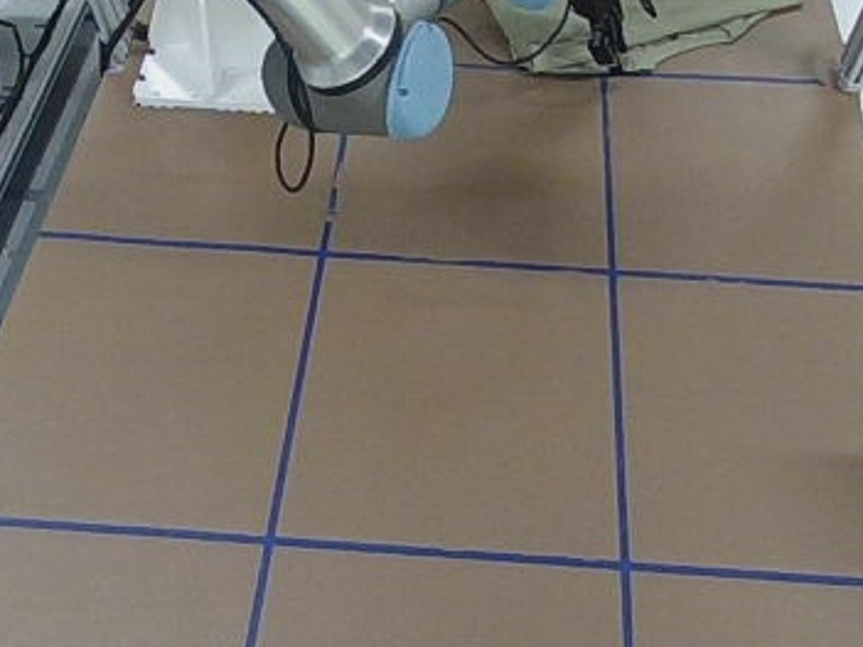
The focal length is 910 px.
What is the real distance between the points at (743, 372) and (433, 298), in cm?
40.9
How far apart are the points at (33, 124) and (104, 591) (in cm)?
180.3
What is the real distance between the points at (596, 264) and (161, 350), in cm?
59.2
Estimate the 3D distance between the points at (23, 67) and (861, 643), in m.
2.41
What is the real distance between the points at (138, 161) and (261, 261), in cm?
27.6
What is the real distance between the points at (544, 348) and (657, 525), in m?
0.26
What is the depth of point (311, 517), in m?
1.04
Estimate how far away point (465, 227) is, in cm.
128.5
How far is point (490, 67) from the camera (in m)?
1.46
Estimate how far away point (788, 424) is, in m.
1.11
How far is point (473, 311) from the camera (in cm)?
120.3
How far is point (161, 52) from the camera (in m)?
1.46
